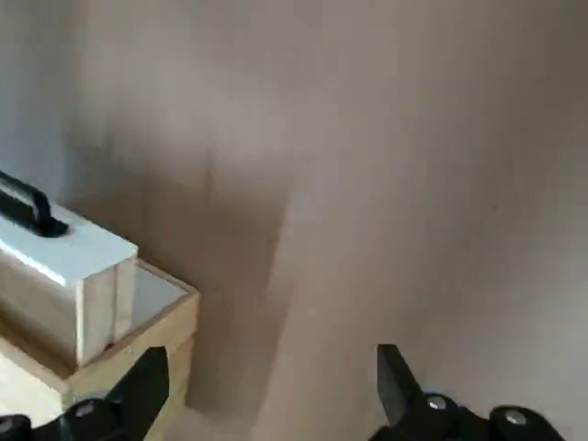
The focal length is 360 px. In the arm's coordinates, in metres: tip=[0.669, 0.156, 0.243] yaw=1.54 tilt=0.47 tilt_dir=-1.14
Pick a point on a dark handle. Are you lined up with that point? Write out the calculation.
Dark handle: at (33, 216)
Where the gripper would land: (384, 208)
Error right in the picture: about -0.319 m
Error up in the picture: about -0.004 m
Picture right, in the arm's axes = (cos(yaw), sin(yaw)) = (cos(1.54), sin(1.54)) = (0.031, 1.000)
Picture up, in the arm's axes = (-sin(yaw), cos(yaw)) = (-1.000, 0.031)
Move = error right * picture right + error up * picture up = -0.319 * (0.031, 1.000) + (-0.004) * (-1.000, 0.031) = (-0.006, -0.319) m
Target = tip + move = (0.669, 0.156) + (-0.006, -0.319) = (0.663, -0.163) m
Distance to move = sqrt((-0.006)^2 + (-0.319)^2) = 0.319 m
Lined up (within 0.02 m)? 0.319 >= 0.02, so no
